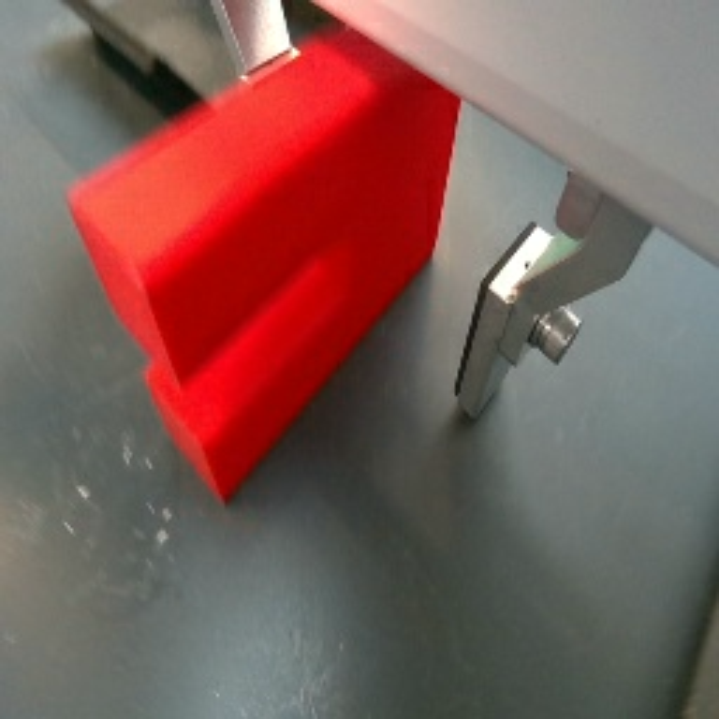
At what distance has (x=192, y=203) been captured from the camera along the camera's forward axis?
76mm

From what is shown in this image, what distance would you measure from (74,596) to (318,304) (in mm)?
81

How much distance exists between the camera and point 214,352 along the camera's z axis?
0.292ft

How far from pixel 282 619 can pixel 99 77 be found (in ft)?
0.723

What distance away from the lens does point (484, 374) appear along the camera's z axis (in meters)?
0.123

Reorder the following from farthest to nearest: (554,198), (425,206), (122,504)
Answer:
(554,198) > (425,206) > (122,504)

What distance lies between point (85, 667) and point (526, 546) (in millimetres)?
109

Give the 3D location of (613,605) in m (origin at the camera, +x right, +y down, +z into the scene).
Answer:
(0.065, 0.046, 0.107)

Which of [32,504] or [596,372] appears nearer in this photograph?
[32,504]

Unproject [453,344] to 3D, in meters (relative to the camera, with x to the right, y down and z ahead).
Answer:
(0.034, -0.004, 0.144)

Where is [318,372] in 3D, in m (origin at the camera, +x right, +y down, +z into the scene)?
(-0.010, 0.003, 0.130)

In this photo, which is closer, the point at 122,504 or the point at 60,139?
the point at 122,504

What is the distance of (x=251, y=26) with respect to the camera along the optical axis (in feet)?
0.414

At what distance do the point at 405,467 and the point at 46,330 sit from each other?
12.2 cm

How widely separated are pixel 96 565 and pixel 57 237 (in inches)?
4.07

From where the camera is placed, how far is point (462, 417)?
5.19 inches

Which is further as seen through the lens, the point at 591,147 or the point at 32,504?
the point at 32,504

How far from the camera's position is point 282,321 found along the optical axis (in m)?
0.104

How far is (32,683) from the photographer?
0.320ft

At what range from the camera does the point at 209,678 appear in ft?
0.324

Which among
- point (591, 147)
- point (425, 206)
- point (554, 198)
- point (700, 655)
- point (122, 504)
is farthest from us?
point (554, 198)

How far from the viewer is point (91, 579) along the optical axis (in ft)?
0.354

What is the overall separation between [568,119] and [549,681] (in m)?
0.090
